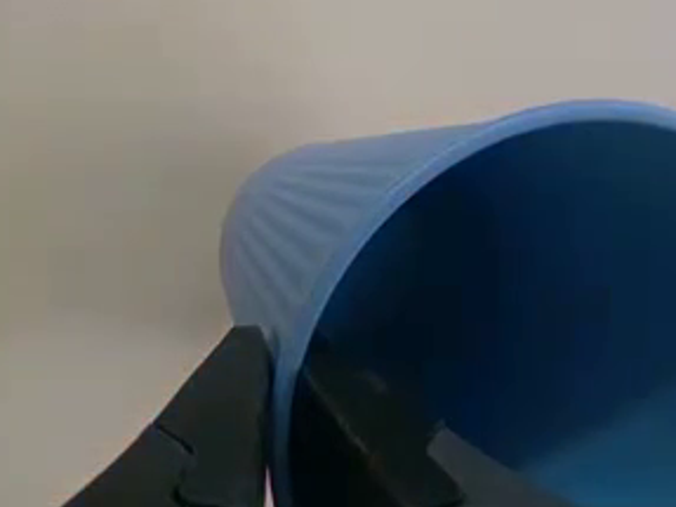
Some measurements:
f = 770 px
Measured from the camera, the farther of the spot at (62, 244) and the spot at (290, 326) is the spot at (62, 244).
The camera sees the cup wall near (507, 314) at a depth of 18cm.
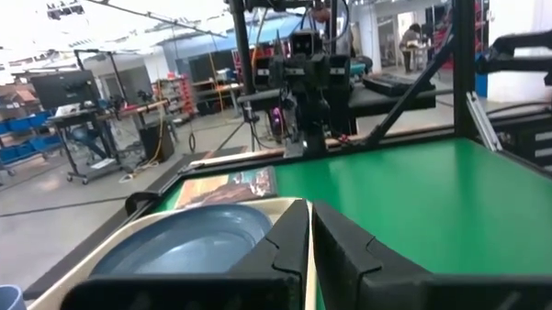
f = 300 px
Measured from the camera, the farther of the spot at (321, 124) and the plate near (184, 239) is the spot at (321, 124).
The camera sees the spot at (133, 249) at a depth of 53cm.
